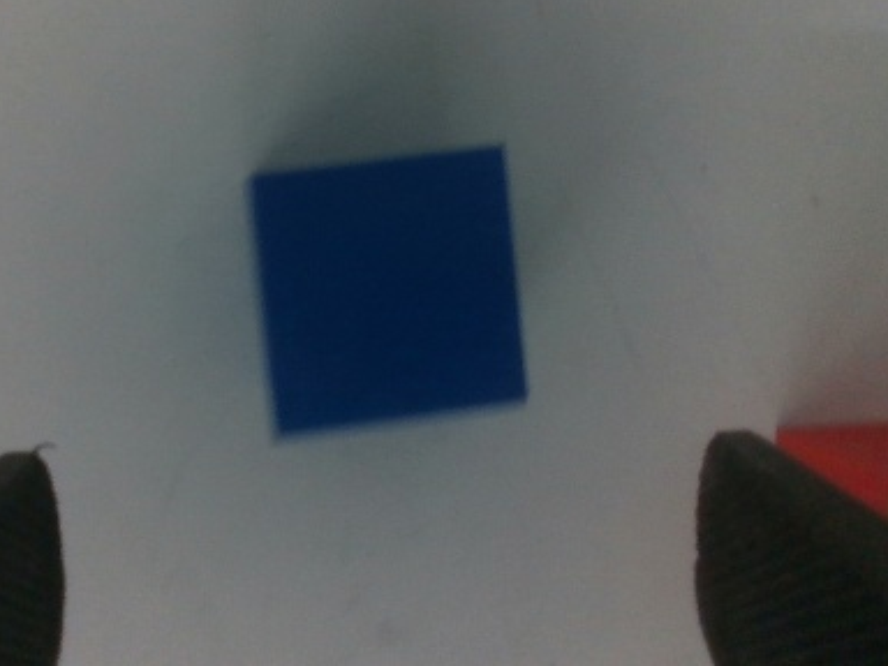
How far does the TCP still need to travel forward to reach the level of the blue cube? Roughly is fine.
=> 8 cm
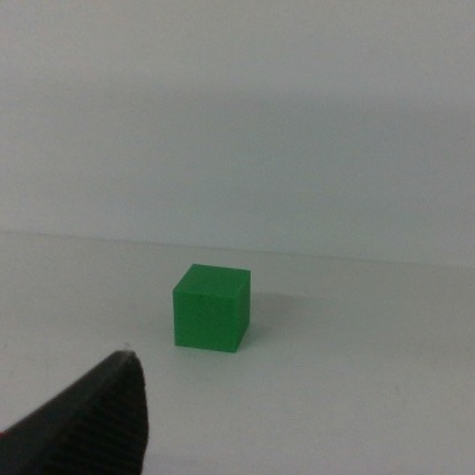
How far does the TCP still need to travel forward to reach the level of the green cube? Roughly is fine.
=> 32 cm
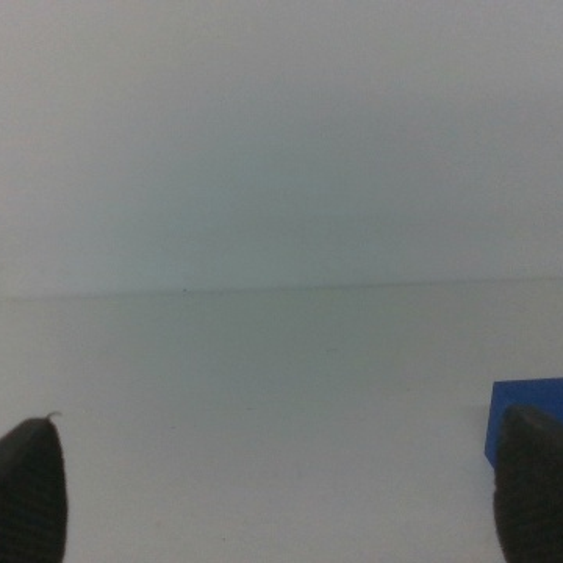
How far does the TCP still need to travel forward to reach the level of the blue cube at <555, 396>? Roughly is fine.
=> 24 cm
